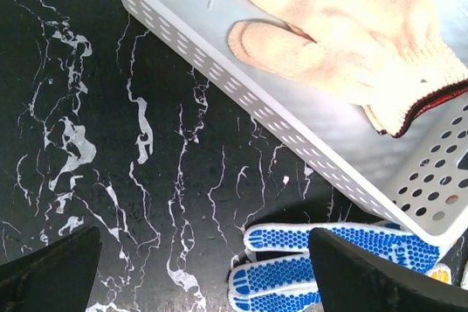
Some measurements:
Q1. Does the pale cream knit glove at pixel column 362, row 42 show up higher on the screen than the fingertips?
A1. Yes.

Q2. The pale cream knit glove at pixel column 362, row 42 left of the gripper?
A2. No.

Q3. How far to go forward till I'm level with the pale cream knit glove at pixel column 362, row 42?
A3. 0.178 m.

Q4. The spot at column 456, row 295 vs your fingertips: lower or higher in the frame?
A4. Lower.

